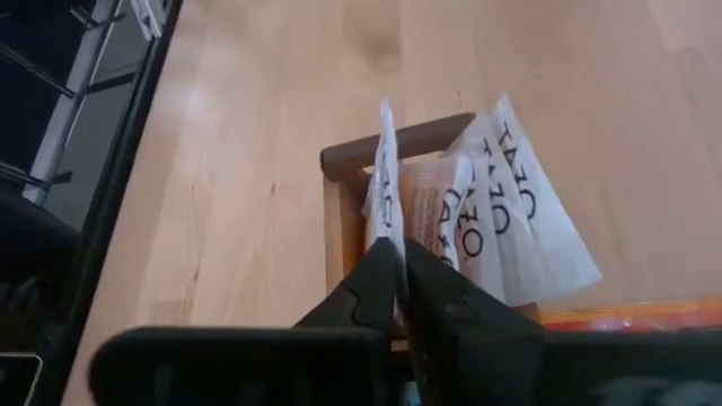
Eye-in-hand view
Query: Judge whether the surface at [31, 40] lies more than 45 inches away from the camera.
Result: Yes
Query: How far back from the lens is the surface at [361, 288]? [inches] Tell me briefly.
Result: It's roughly 2.9 inches from the lens.
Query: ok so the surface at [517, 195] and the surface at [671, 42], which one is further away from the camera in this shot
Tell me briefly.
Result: I'd go with the surface at [671, 42].
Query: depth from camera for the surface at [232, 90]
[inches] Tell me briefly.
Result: 11.8 inches or so.
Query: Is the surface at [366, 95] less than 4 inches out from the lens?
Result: No
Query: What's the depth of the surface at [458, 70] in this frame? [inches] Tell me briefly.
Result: 9.1 inches or so.
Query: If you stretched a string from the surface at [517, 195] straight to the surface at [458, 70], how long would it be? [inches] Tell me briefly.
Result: About 5.7 inches, straight-line.
